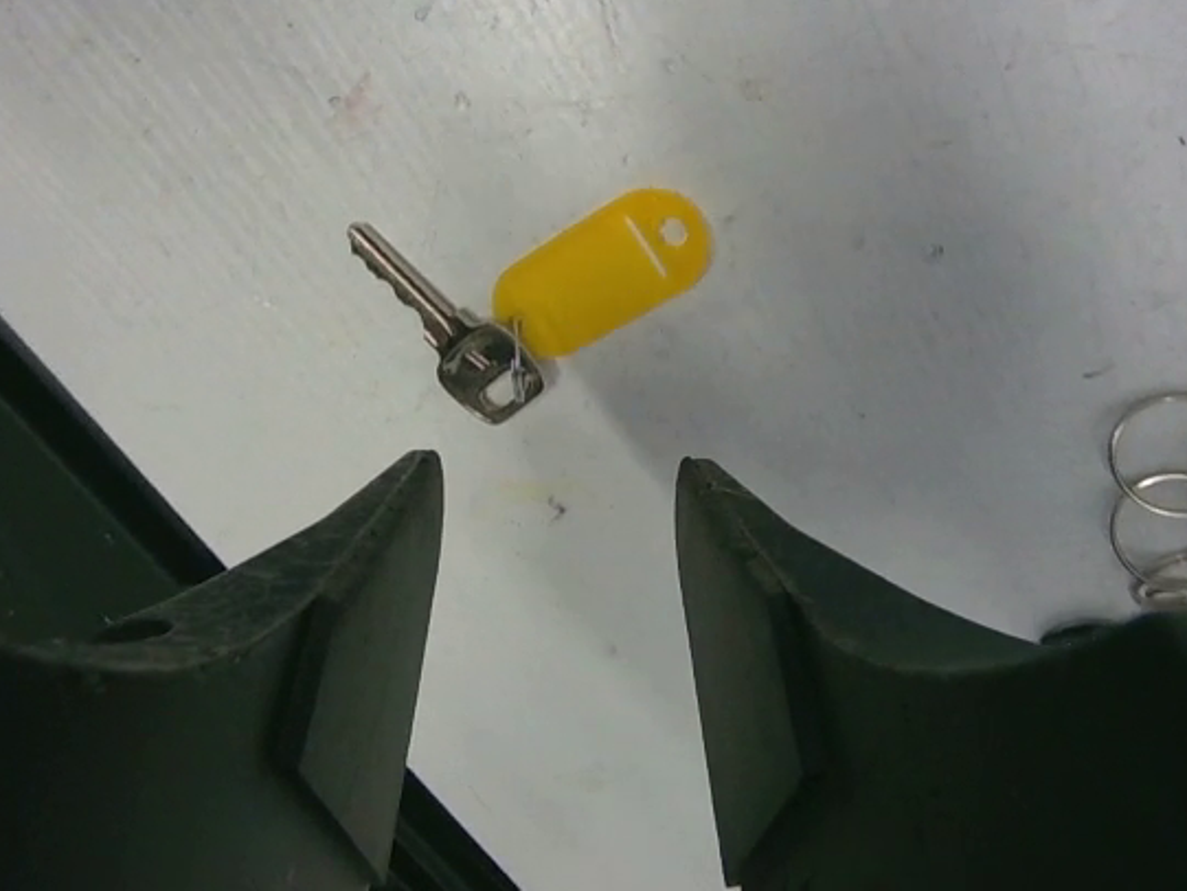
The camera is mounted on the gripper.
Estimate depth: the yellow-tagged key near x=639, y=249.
about 17 centimeters
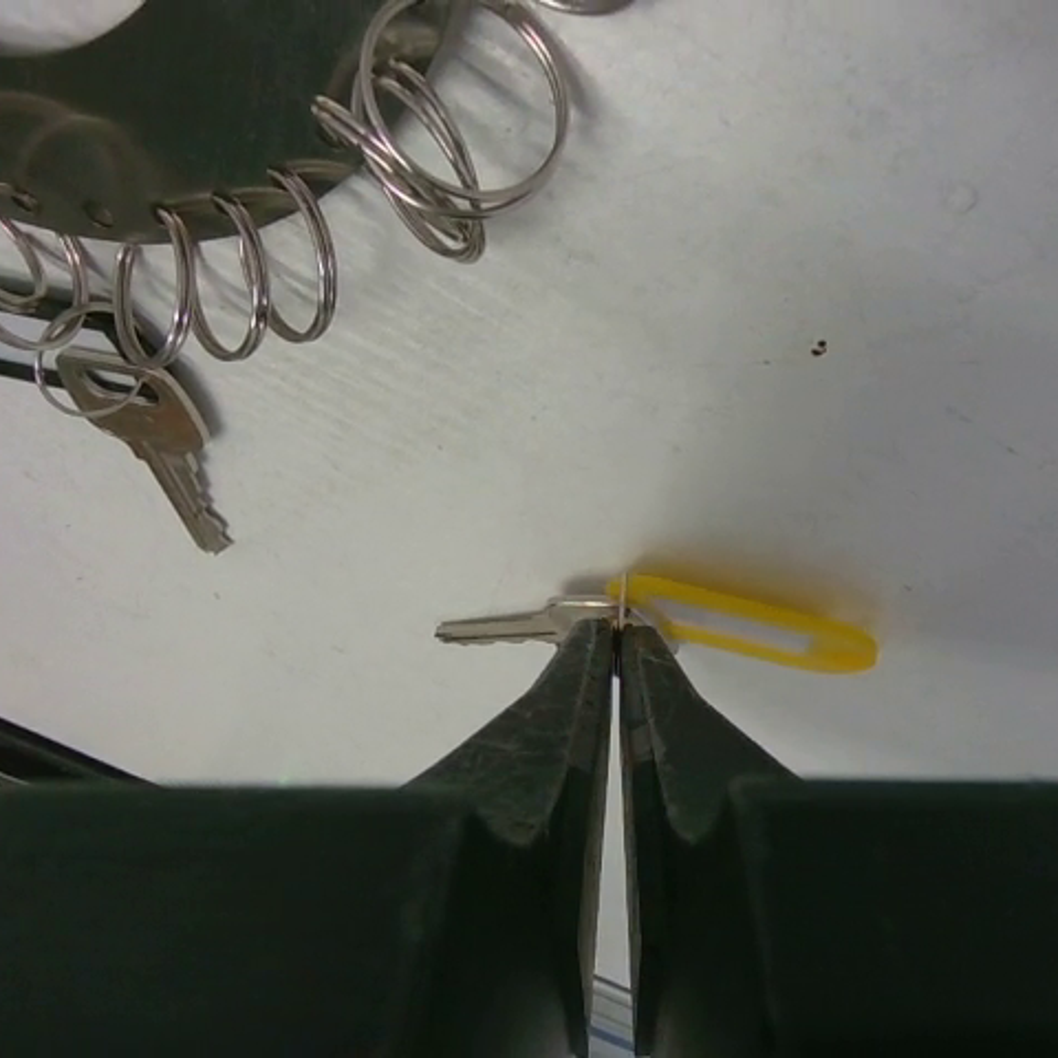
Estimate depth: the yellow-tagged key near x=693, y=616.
about 16 centimeters
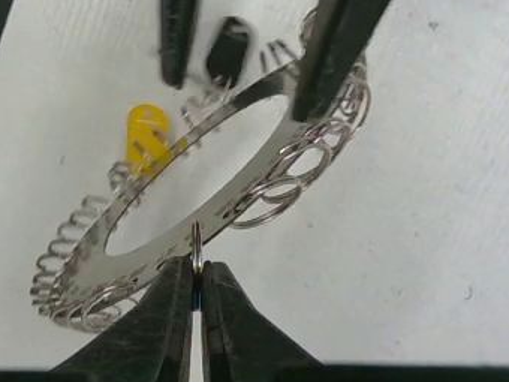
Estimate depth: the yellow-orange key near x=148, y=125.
about 34 centimeters
